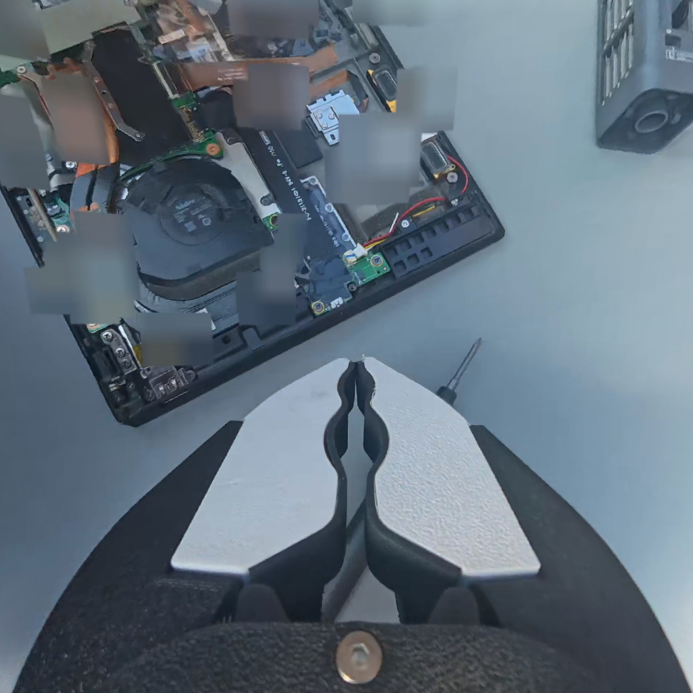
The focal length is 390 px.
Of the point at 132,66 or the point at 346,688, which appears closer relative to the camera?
the point at 346,688

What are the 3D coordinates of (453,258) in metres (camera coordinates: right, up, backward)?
(0.057, 0.044, -0.207)

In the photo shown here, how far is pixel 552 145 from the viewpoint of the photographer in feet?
0.762

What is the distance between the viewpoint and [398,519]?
0.069 m

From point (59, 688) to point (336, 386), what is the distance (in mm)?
79

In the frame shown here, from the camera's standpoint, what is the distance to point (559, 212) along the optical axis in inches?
8.76

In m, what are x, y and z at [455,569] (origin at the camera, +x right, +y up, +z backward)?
(0.018, -0.037, -0.060)

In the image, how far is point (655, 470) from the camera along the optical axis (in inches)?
7.41

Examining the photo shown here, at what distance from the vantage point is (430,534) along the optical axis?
0.215ft

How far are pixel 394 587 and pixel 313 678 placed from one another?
0.100 ft

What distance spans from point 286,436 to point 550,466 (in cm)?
15.8

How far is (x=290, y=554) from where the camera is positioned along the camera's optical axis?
0.206ft

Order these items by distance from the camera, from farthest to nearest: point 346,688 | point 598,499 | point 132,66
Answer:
1. point 132,66
2. point 598,499
3. point 346,688

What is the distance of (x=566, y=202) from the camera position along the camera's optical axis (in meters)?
0.224

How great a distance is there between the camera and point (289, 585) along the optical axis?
0.213ft

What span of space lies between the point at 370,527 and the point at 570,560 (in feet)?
0.113

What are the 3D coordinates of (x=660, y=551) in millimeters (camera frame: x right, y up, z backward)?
(158, -103, -178)

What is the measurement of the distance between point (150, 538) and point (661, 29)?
0.986 ft

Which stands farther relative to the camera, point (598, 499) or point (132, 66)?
point (132, 66)

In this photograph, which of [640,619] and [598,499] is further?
[598,499]

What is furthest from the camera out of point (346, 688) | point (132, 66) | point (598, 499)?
point (132, 66)

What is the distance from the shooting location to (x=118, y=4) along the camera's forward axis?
23.0 cm

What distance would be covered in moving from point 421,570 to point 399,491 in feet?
0.050
